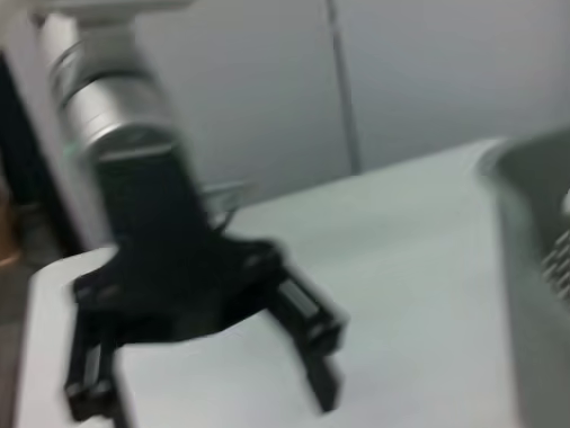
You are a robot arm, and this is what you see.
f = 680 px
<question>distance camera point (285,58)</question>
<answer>Point (285,58) sits about 0.850 m away.</answer>
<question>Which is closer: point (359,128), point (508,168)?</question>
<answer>Point (508,168) is closer.</answer>
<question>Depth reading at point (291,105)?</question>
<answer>Maybe 0.880 m.</answer>
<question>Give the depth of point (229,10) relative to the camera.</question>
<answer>Estimated at 0.816 m.</answer>
